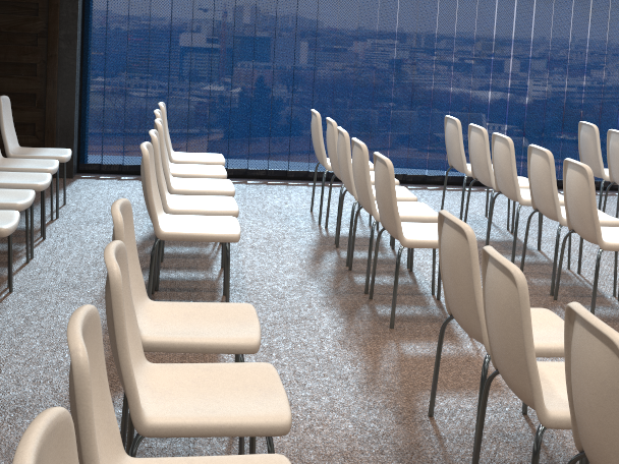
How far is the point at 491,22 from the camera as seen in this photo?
29.4 feet

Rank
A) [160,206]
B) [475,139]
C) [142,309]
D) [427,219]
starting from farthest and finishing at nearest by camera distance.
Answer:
1. [475,139]
2. [427,219]
3. [160,206]
4. [142,309]

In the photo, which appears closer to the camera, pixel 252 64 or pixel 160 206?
pixel 160 206

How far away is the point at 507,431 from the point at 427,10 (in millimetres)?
5959

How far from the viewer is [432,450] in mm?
3512

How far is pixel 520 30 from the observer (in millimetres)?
8995

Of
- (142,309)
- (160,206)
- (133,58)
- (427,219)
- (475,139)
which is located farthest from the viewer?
(133,58)

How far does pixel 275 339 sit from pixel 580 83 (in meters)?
5.93

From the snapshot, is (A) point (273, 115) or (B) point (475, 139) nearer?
(B) point (475, 139)

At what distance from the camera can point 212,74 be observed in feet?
28.4

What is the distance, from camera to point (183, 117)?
875 centimetres

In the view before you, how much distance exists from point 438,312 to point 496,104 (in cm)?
453

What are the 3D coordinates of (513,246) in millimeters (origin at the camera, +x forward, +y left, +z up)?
(6183, -1400, -93)

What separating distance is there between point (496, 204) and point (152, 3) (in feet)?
12.5

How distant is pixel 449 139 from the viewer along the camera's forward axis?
739cm

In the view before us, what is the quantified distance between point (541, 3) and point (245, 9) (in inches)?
120

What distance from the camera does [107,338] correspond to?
4.45 metres

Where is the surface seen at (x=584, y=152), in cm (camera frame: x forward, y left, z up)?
(762, -236, 69)

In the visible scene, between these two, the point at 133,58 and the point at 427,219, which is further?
the point at 133,58

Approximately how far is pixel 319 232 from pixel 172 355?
279 centimetres

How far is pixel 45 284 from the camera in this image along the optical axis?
5239mm

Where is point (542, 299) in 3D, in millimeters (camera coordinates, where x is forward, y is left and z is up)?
(5527, -1415, -402)

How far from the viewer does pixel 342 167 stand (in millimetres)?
6015
